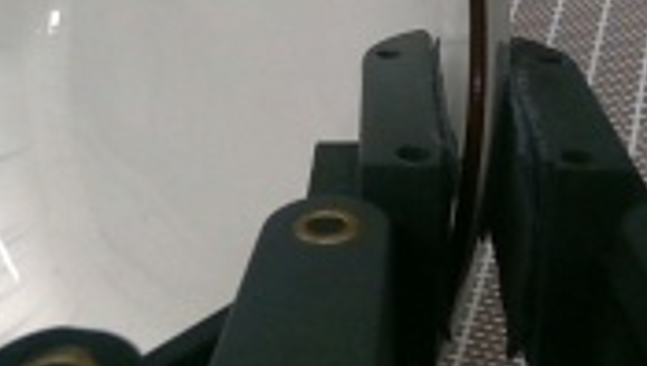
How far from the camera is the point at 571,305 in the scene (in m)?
0.08

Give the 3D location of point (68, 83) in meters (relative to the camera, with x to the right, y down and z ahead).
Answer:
(-0.059, -0.024, 0.191)

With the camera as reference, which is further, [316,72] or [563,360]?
[316,72]

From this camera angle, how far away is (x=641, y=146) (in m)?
0.18

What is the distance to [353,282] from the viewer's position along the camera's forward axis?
64mm

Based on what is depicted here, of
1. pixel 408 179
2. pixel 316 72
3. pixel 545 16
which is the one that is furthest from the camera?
pixel 545 16

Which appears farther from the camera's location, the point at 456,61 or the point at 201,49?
the point at 201,49

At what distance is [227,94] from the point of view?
6.33 inches

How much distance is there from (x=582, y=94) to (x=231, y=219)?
8.8cm

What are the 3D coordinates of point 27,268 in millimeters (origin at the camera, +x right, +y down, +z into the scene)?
(-66, 19, 192)

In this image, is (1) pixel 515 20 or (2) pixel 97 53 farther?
(1) pixel 515 20

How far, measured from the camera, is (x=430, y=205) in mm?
76

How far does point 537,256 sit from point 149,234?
115mm

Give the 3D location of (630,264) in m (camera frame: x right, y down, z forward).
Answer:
(0.025, 0.007, 0.065)

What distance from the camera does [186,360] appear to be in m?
0.07

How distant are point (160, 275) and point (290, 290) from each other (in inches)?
4.52

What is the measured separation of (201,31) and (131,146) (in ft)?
0.10

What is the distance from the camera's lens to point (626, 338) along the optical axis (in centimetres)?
6.9

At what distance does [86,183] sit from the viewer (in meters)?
0.19

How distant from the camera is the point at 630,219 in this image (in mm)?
69

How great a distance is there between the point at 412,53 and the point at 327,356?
0.05 meters

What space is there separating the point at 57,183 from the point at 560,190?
5.71 inches

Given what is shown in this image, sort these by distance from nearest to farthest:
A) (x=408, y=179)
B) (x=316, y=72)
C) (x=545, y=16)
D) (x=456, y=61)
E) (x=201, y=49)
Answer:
1. (x=408, y=179)
2. (x=456, y=61)
3. (x=316, y=72)
4. (x=201, y=49)
5. (x=545, y=16)
